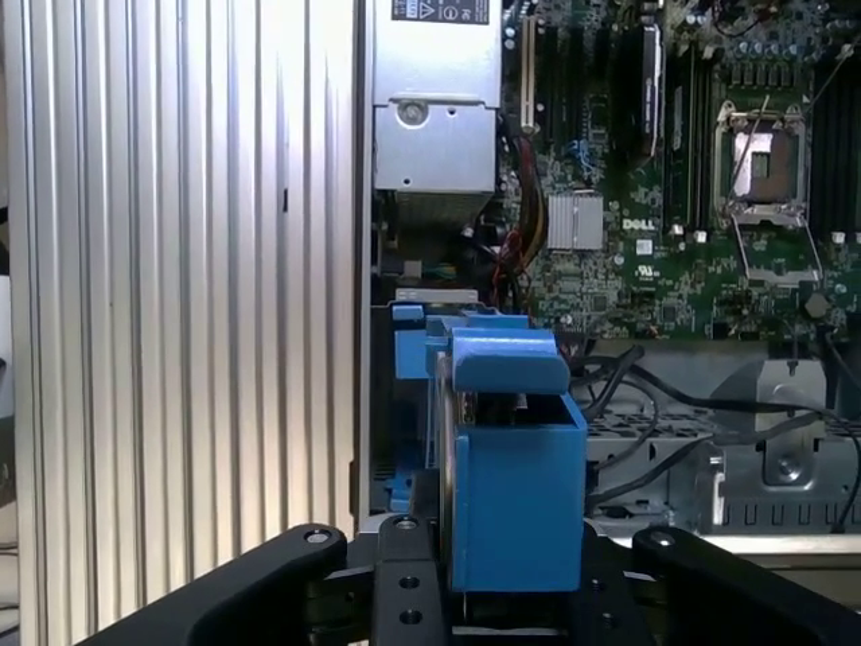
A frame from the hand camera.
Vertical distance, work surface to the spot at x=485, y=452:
35.8 centimeters
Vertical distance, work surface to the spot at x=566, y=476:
35.8 centimeters
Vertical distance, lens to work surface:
44.7 centimeters
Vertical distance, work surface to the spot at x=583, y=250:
2.8 centimeters
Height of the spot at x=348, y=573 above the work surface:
34.6 centimeters
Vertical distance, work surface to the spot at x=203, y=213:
0.0 centimeters
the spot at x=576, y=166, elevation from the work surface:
2.9 centimeters
